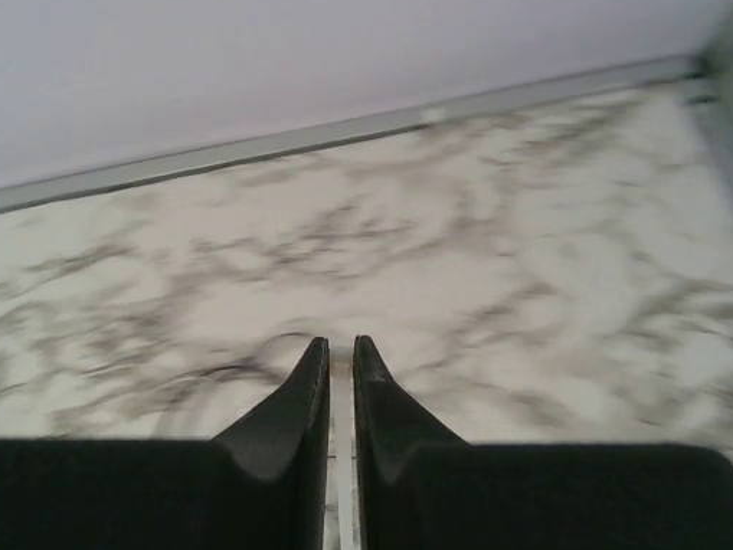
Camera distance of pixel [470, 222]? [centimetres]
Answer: 50.1 centimeters
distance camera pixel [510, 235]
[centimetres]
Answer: 49.3 centimeters
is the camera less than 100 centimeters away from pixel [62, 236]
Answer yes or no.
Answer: yes
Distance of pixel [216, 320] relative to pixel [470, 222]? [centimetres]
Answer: 23.5 centimeters
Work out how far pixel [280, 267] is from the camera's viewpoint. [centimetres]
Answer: 49.4 centimeters
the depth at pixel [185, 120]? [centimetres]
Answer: 53.0 centimeters
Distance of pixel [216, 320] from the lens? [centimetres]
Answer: 47.8 centimeters
